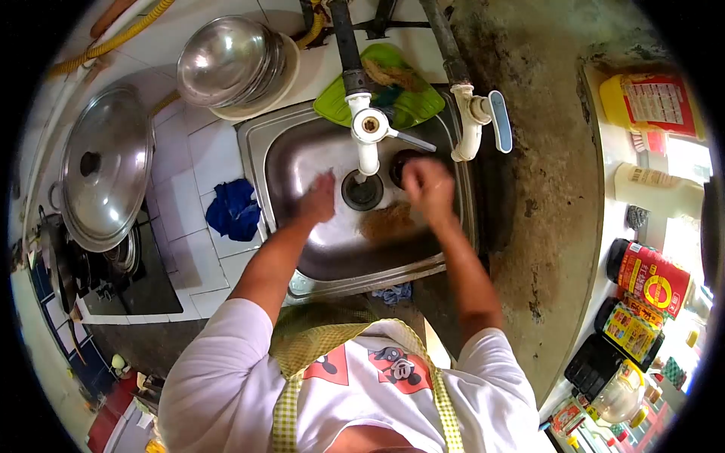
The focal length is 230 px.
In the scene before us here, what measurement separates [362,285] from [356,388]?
29.4 centimetres

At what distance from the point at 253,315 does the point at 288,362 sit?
6.5 centimetres

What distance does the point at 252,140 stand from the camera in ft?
1.352

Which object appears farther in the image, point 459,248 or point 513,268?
point 513,268

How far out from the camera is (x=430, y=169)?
338 millimetres

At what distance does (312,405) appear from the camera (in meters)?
0.170

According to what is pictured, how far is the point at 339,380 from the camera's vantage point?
8.70 inches

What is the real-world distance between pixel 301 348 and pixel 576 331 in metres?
0.410

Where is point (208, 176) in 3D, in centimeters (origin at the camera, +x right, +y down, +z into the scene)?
(-35.0, -13.0, 42.3)

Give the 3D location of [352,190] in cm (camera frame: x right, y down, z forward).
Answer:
(-3.2, -11.9, 61.9)

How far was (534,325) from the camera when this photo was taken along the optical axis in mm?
343

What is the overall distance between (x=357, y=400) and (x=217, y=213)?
1.420ft

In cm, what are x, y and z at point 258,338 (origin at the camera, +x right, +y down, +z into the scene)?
(-11.7, 11.4, 21.8)

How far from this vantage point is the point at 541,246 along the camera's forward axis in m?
0.312

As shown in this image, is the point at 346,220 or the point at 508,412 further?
the point at 346,220

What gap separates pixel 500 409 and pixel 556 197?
0.295 metres

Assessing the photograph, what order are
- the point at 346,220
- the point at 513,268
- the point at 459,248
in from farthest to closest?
the point at 346,220, the point at 513,268, the point at 459,248

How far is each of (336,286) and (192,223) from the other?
0.377m

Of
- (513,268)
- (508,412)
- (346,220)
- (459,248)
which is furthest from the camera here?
(346,220)

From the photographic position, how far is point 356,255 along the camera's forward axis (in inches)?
23.76

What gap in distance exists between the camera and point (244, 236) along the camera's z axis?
0.438 metres

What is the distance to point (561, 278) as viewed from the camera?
0.879 feet
